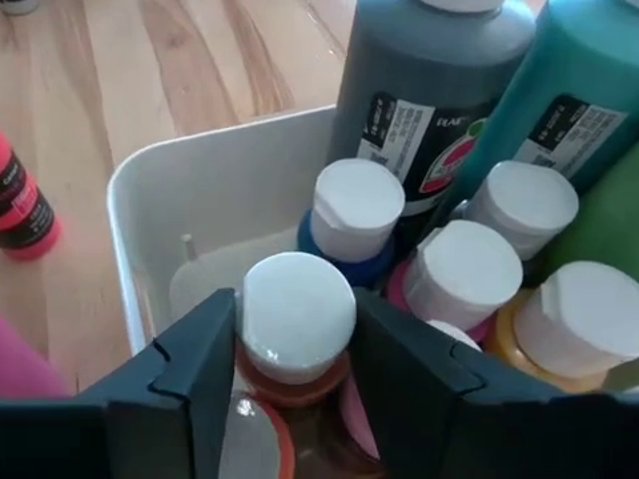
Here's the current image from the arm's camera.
Q1. What is the depth value of the orange-brown bottle? (Unit: inches) A rough figure will do.
A1. ~4 inches.

Q2. To grasp the orange-brown bottle, what opening width is needed? (Unit: inches) A rough figure will do.
A2. ~1 inch.

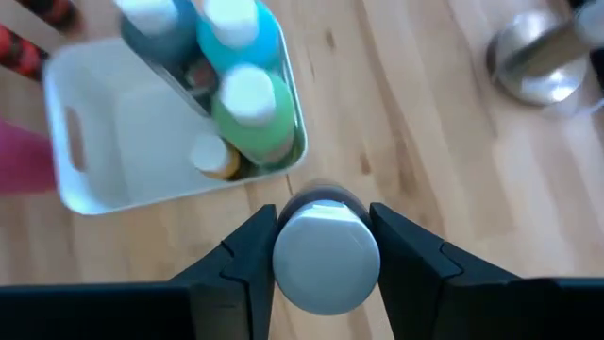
Q3. What is the depth value of the white-capped dark paint bottle? (Unit: inches) A rough figure will do.
A3. ~3 inches.

Q4. To grasp the white-capped dark paint bottle, what opening width is needed? (Unit: inches) A rough figure will do.
A4. ~1 inch.

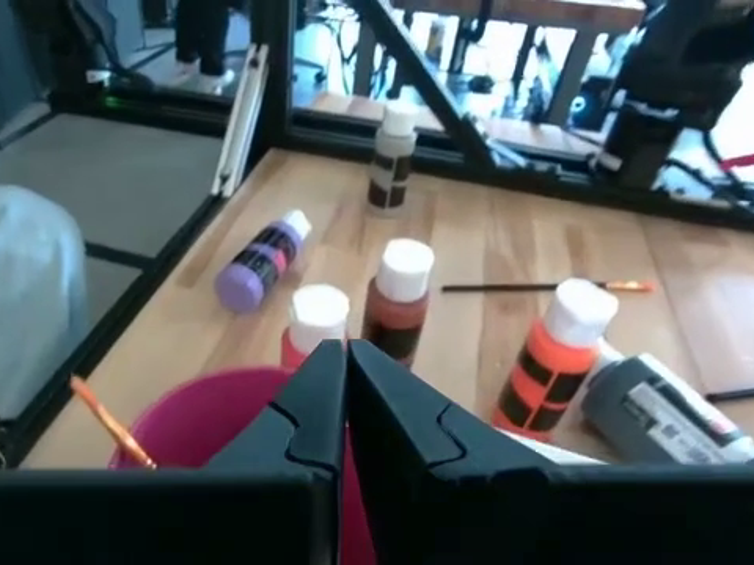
Q5. What is the depth value of the red cup? (Unit: inches) A rough figure will do.
A5. ~6 inches.

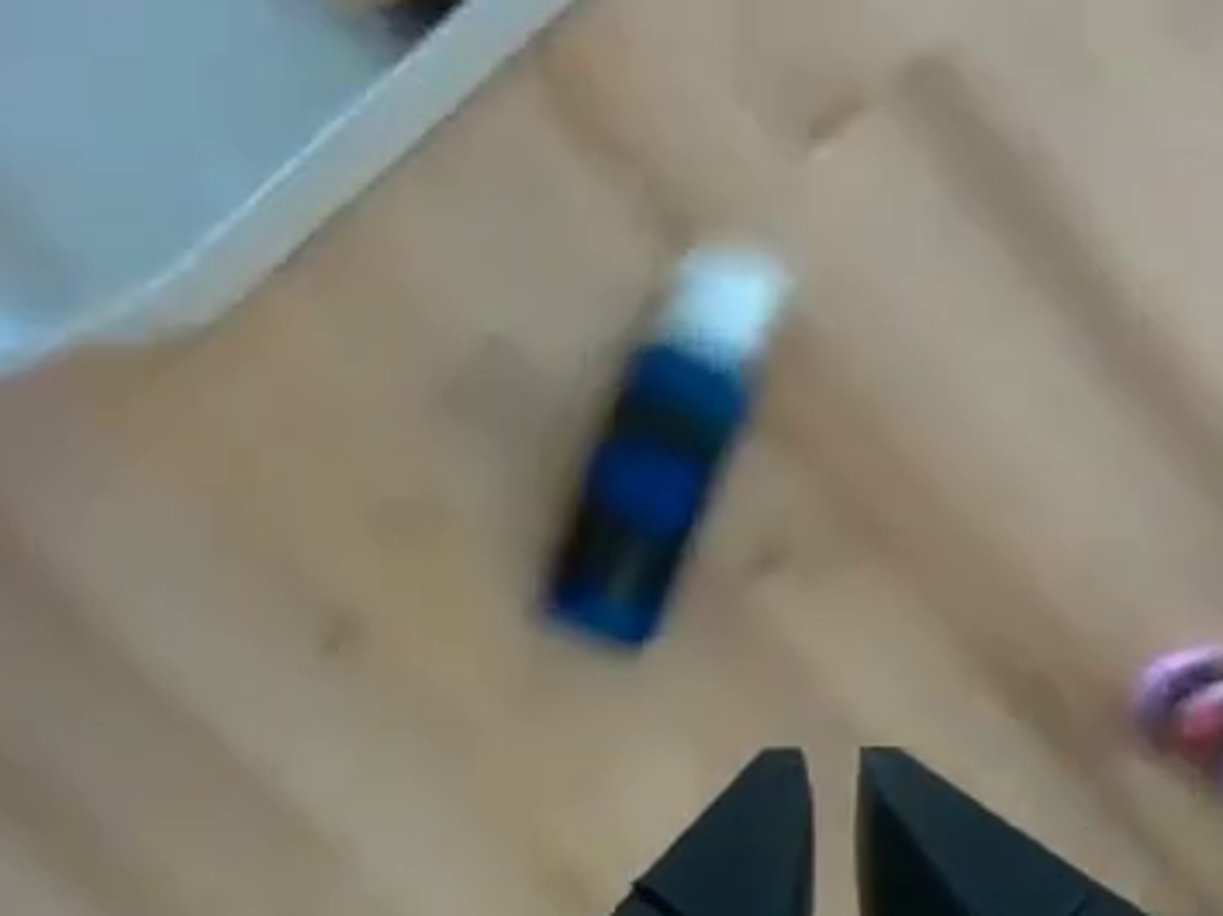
Q6. What is the depth value of the blue bottle? (Unit: inches) A rough figure will do.
A6. ~11 inches.

